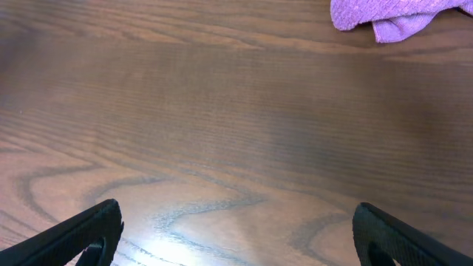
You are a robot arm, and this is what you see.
Teleop check — nudging the hand 4 inches forward, would it still be short of the cloth at (400, 17)? (Y/N)
Answer: Y
the move, not forward, that aims the claw at the cloth at (400, 17) (inches)?
Answer: 7.1 inches right, 3.1 inches up
